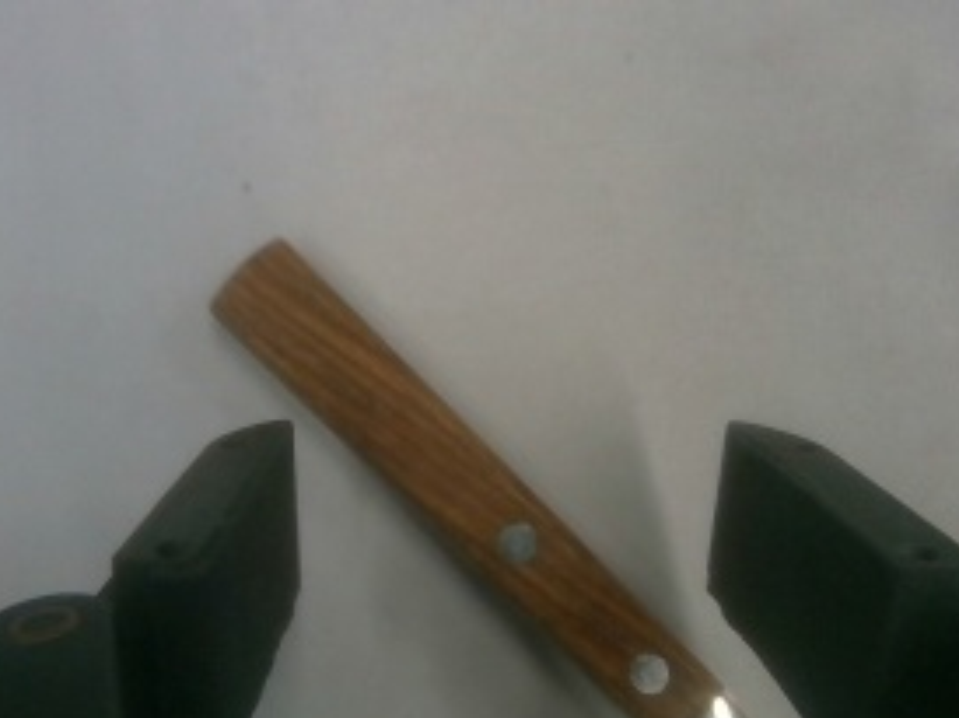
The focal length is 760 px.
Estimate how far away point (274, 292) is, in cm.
12.6
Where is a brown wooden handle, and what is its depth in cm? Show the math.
Location: (281, 306)
Edge pixels: (438, 526), (499, 464)
Size in pixels = sqrt((499 - 438)^2 + (526 - 464)^2) = 87 px
Real size ≈ 1.4 cm
Depth = focal length * real size / size in pixels = 760 * 1.4 / 87 = 12.2 cm
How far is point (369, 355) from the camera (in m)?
0.125
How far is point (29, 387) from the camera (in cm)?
12.9
